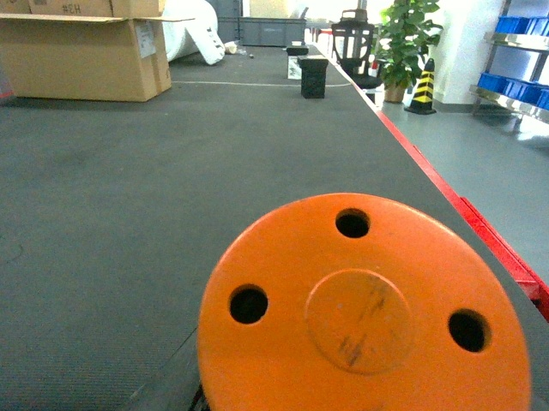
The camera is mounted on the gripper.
How far does the camera sit from the point at [121, 120]?
(1) 98 centimetres
(2) 52 centimetres
1
How far is the point at [265, 275] away from the orange cap located at [364, 309]? Round it.
2 centimetres
So how far away from us is the point at [233, 348] in this picture?
(1) 5 centimetres
(2) 3 centimetres
(3) 7 centimetres
(4) 10 centimetres
3
Is the orange cap located at [364, 309] nearer to the point the photo was taken from than the point at [141, 292]?
(1) No
(2) Yes
2
Tell me: the point at [341, 165] or the point at [265, 275], which is nearer the camera?
(1) the point at [265, 275]
(2) the point at [341, 165]
1
Next: the point at [272, 354] or the point at [364, 177], which is closer to the camera?
(1) the point at [272, 354]
(2) the point at [364, 177]
1
Find the distance between the point at [141, 292] and the point at [272, 354].
(1) 144 centimetres
(2) 19 centimetres
(3) 73 centimetres
(4) 37 centimetres
4
